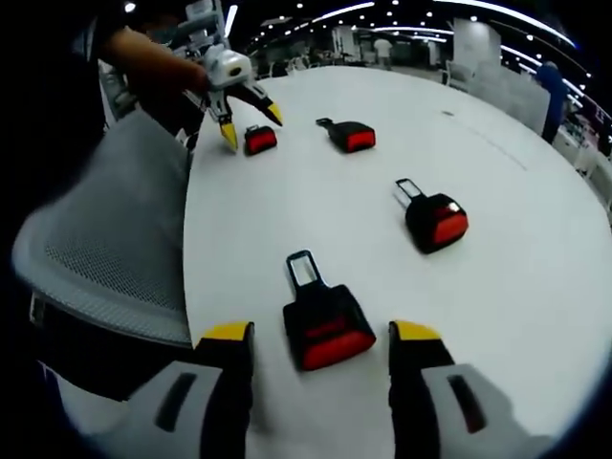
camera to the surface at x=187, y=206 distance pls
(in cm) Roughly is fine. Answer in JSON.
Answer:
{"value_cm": 25}
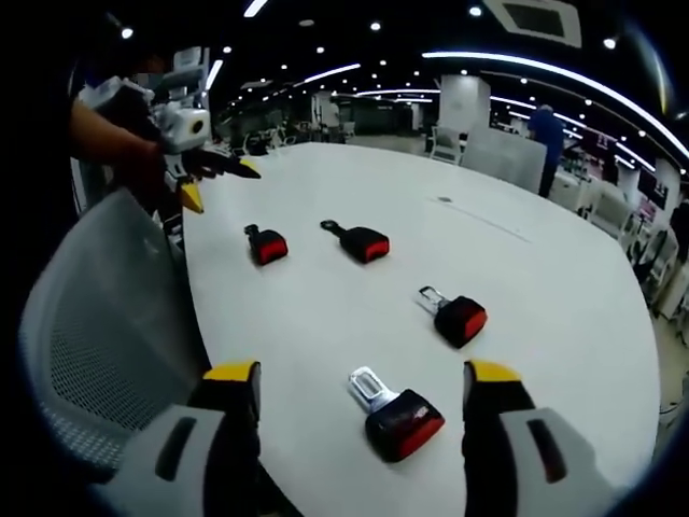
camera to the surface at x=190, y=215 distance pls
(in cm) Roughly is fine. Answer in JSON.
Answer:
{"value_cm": 52}
